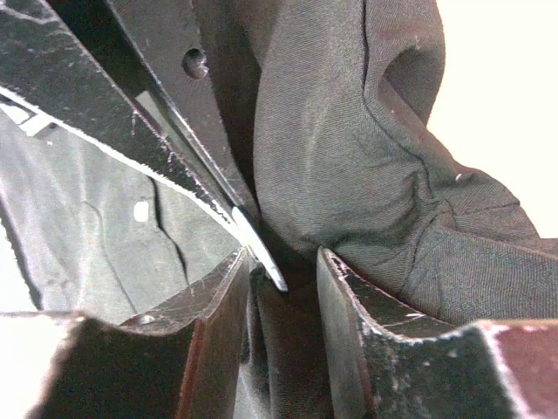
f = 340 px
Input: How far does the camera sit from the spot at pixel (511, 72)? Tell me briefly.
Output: The depth is 4.0 inches.
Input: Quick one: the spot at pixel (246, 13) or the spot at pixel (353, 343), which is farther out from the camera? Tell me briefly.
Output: The spot at pixel (246, 13) is the farther one.
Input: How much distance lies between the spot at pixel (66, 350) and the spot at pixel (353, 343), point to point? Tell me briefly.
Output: Best guess: 2.4 inches.
